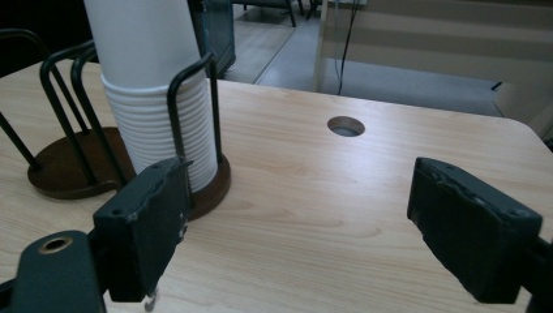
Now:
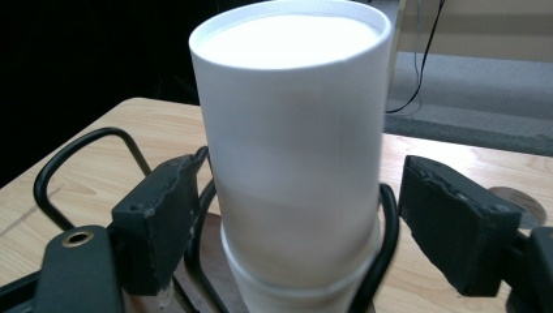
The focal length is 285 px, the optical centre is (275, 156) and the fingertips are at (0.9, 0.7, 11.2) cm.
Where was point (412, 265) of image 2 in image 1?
[267, 155]
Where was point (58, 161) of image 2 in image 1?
out of view
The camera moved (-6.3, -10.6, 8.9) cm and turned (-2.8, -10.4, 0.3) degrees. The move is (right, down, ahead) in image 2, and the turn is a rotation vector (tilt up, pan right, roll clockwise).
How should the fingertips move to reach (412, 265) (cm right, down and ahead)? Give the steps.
In image 1: (267, 155)
Lens distortion: small
Corrected for the turn = (267, 155) rotated by (2.8, 10.4, -0.3) degrees = (319, 141)
Shift in y = 141 - 265 = -124 px
Pixels from centre = 141 - 156 = -15 px
Depth = (focal length · move down - pixels from centre · move ahead) / shift = (285 · (-10.6) - (-15) · 8.9) / (-124) = (-3021 - (-133.5)) / (-124) = -2887.5 / (-124) = 23.3 cm
Right of the camera = (x - centre x) · depth / focal length = (412 - 275) · 23.3 / 285 = 11.2 cm
Down from the camera = (y - centre y) · depth / focal length = (265 - 156) · 23.3 / 285 = 8.9 cm
Offset = (right, down, depth) - fingertips = (11.2, 8.9, 23.3) - (0.9, 0.7, 11.2) = (10.3, 8.2, 12.1) cm
Between the fingers? no
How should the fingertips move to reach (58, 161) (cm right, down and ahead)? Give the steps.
In image 1: out of view, so can't triangulate
Depth by eye ≈ 17.1 cm
Right of the camera ≈ -13.2 cm
Down from the camera ≈ 0.3 cm
Offset = (right, down, depth) - fingertips = (-13.2, 0.3, 17.1) - (0.9, 0.7, 11.2) = (-14.1, -0.4, 5.9) cm
Between the fingers? no
